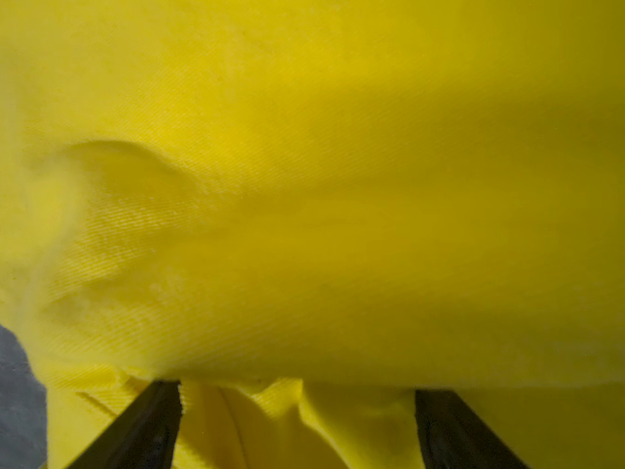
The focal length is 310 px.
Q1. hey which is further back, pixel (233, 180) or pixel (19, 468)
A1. pixel (19, 468)

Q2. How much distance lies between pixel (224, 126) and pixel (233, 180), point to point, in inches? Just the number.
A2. 0.7

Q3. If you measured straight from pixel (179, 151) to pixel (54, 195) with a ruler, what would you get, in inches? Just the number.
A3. 2.3

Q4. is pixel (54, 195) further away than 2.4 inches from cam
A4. yes

